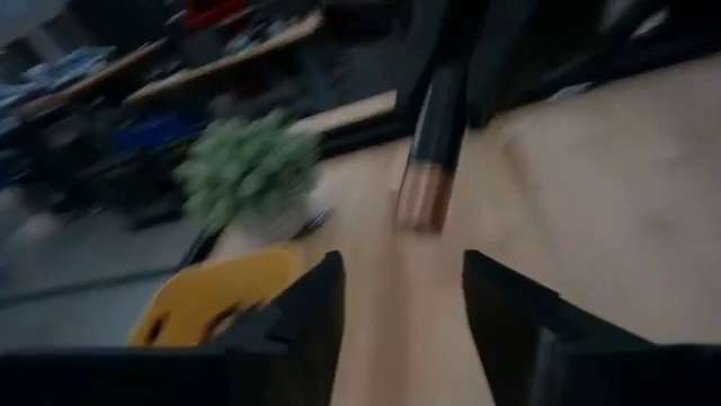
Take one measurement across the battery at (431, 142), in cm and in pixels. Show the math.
Actual span ≈ 1.3 cm
Edges: (414, 139), (459, 149)
Span in the image = √((459 - 414)² + (149 - 139)²) = 46 px
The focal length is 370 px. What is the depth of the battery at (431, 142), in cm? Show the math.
Depth = focal length × actual span / span in the image = 370 × 1.3 / 46 = 10.5 cm
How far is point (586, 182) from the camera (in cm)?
33.1
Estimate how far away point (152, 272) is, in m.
2.19
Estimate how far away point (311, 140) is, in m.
0.41
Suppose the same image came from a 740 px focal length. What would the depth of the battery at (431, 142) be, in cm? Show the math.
Depth = focal length × actual span / span in the image = 740 × 1.3 / 46 = 20.9 cm
